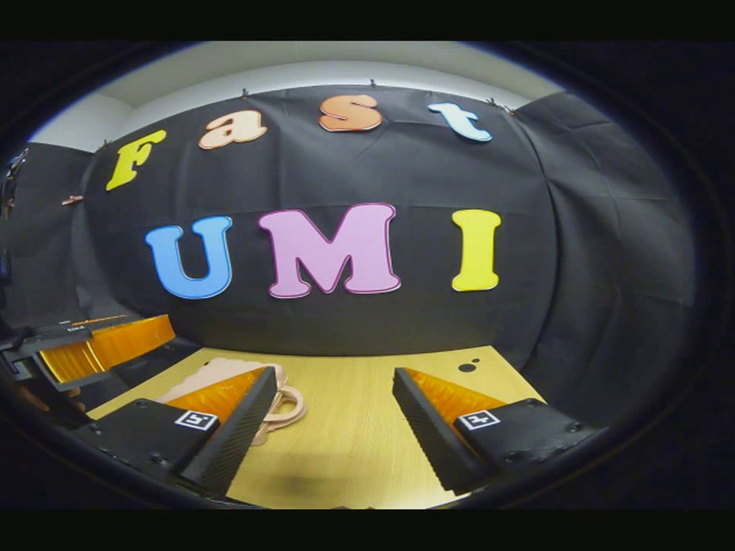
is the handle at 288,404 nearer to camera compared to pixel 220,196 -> yep
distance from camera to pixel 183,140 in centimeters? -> It's roughly 52.8 cm from the lens.
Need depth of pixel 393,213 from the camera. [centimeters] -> That's 65.3 cm.
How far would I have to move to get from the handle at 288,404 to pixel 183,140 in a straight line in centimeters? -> Around 99.4 cm.
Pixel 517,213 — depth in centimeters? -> Estimated at 68.9 cm.
